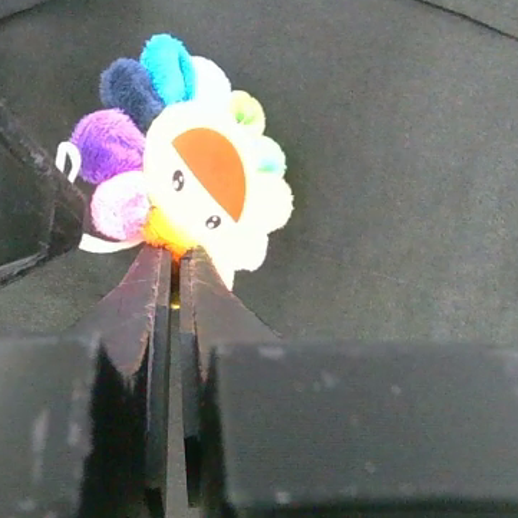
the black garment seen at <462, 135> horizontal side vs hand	right
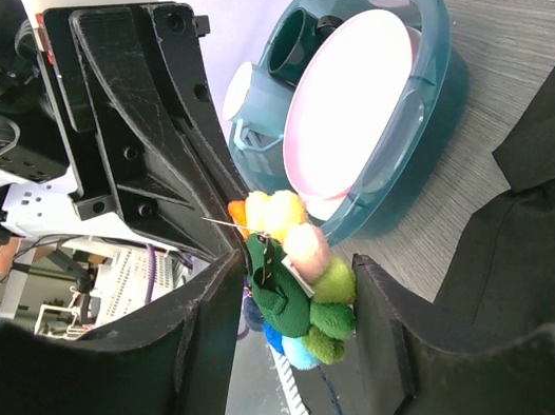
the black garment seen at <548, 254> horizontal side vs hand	right
